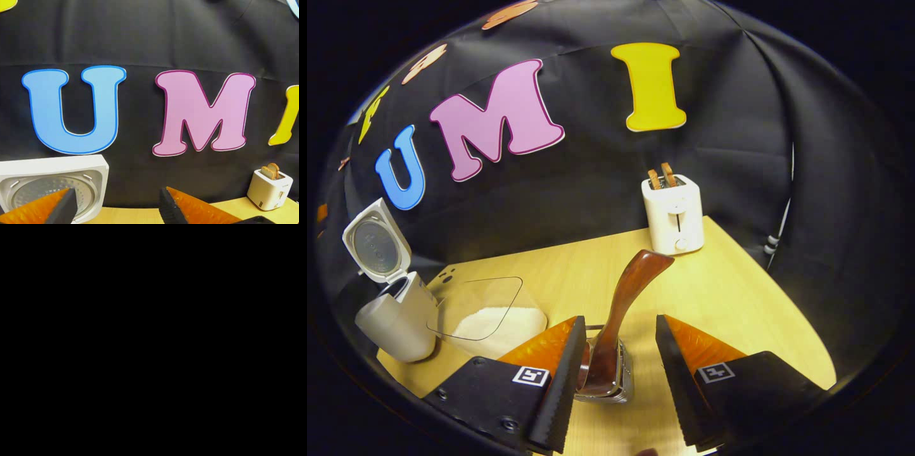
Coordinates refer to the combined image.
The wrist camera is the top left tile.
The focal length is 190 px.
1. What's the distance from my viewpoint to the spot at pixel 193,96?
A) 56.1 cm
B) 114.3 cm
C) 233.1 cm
A
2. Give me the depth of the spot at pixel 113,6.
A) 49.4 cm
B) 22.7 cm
A
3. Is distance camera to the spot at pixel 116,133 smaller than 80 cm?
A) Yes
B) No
A
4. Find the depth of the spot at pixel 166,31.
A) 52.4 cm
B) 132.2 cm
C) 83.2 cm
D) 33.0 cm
A
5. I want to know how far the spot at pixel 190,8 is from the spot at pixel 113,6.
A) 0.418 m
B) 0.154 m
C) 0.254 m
C
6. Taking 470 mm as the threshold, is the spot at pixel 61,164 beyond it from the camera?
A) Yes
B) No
B
